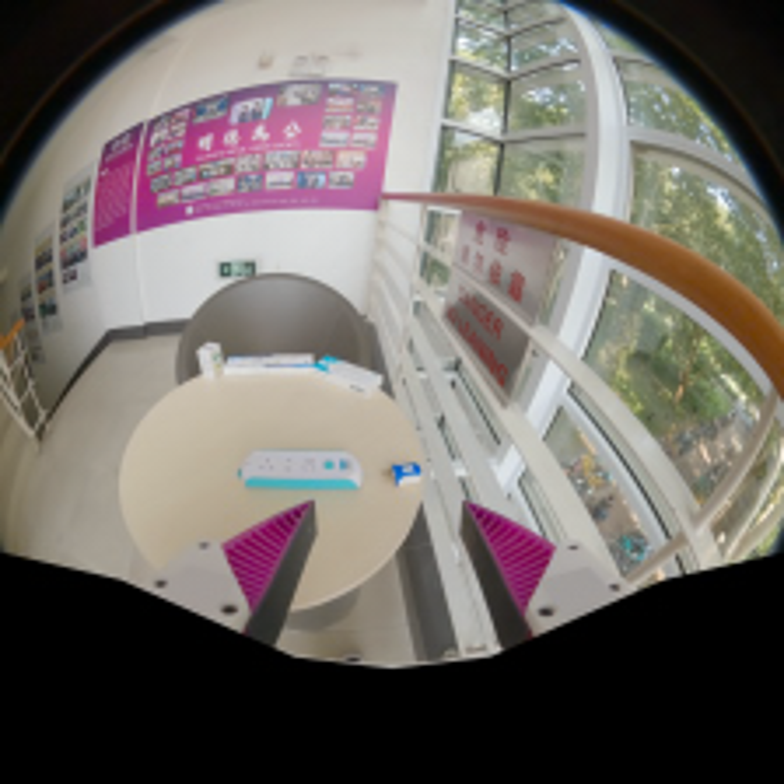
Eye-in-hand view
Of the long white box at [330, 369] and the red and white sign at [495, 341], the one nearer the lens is the red and white sign.
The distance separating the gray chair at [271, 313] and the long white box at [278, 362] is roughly 0.632 metres.
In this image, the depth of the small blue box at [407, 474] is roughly 0.483 metres.
